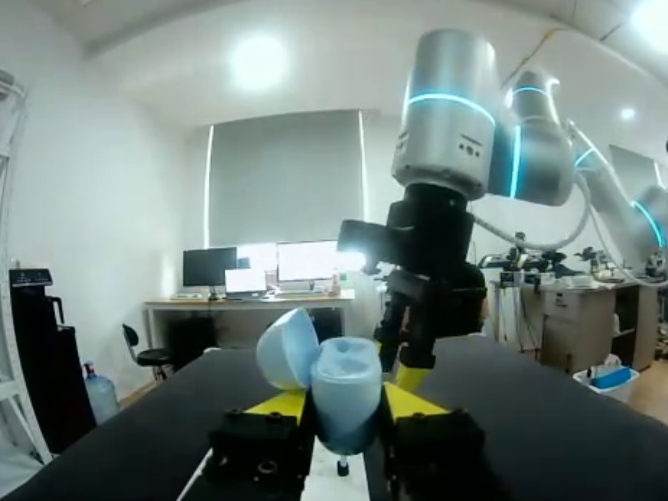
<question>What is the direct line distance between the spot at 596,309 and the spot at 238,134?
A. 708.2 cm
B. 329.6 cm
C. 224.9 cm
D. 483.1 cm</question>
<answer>B</answer>
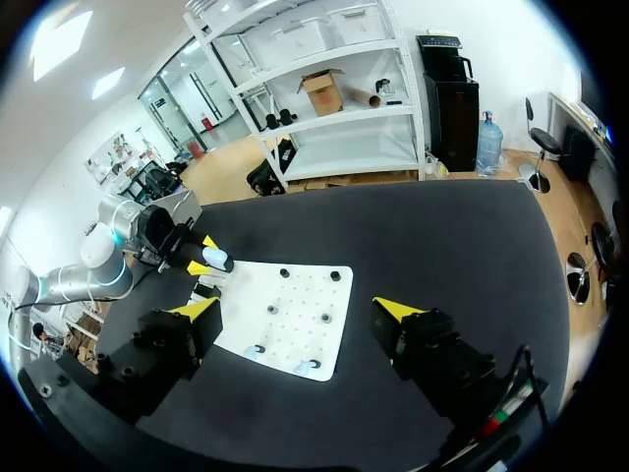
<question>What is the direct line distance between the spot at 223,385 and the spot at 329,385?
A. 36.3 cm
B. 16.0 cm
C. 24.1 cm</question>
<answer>B</answer>
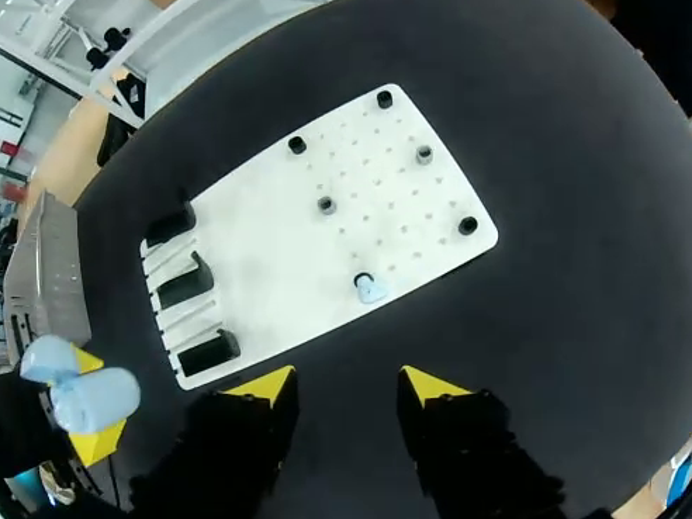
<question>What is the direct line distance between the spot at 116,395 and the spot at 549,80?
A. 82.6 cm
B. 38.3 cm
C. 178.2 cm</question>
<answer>B</answer>
